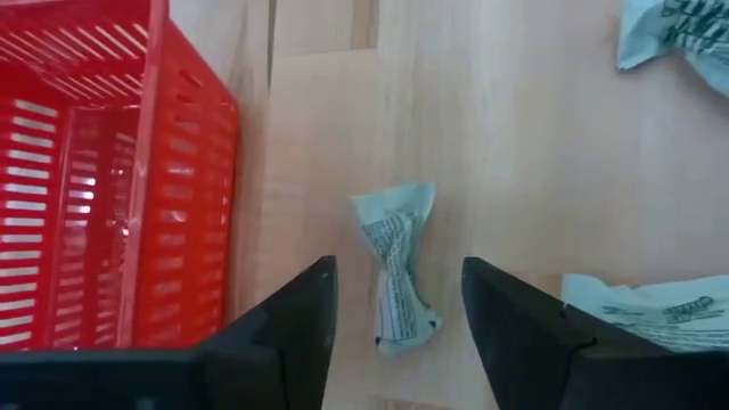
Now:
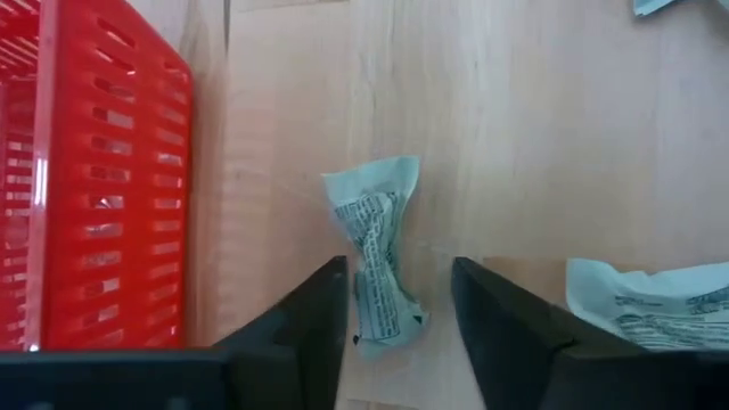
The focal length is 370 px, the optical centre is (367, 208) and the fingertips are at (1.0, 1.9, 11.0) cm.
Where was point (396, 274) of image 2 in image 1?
[414, 283]
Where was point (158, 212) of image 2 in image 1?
[210, 226]
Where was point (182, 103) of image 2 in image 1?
[230, 130]
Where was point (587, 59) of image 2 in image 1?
[579, 103]
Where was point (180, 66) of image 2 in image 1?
[230, 100]
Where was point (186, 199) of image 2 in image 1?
[229, 215]
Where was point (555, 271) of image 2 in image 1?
[552, 283]
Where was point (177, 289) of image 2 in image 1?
[219, 293]
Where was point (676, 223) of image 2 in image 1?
[656, 244]
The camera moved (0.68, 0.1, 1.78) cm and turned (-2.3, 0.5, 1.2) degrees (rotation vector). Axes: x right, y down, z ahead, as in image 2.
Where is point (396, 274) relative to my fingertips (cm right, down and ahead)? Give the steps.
In image 1: (414, 283)
Lens distortion: small
Without the rotation = (414, 283) rotated by (2.3, -0.5, -1.2) degrees = (412, 267)
Disparity in x = 412 - 396 = 16 px
Pixels from centre = 412 - 367 = 45 px
Depth = (focal length × move right - pixels from centre × move ahead) / disparity = (370 × 0.68 - 45 × 1.78) / 16 = (251.6 - 80.1) / 16 = 171.5 / 16 = 10.7 cm
Right of the camera = (x - centre x) × depth / focal length = (396 - 367) × 10.7 / 370 = 0.8 cm
Down from the camera = (y - centre y) × depth / focal length = (274 - 208) × 10.7 / 370 = 1.9 cm
From the fingertips = (right, down, depth) - fingertips = (0.8, 1.9, 10.7) - (1.0, 1.9, 11.0) = (-0.2, 0.0, -0.3) cm
If I closed now, would that point be between the fingertips? yes
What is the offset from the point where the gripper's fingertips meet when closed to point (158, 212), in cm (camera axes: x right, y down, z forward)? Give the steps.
In image 1: (210, 226)
Lens distortion: small
Without the rotation = (210, 226) rotated by (2.3, -0.5, -1.2) degrees = (207, 214)
Disparity in x = 207 - 158 = 49 px
Pixels from centre = 207 - 367 = -160 px
Depth = (focal length × move right - pixels from centre × move ahead) / disparity = (370 × 0.68 - (-160) × 1.78) / 49 = (251.6 - (-284.8)) / 49 = 536.4 / 49 = 10.9 cm
Right of the camera = (x - centre x) × depth / focal length = (158 - 367) × 10.9 / 370 = -6.2 cm
Down from the camera = (y - centre y) × depth / focal length = (212 - 208) × 10.9 / 370 = 0.1 cm
From the fingertips = (right, down, depth) - fingertips = (-6.2, 0.1, 10.9) - (1.0, 1.9, 11.0) = (-7.2, -1.8, -0.1) cm
If I closed now, would that point be between the fingertips? no
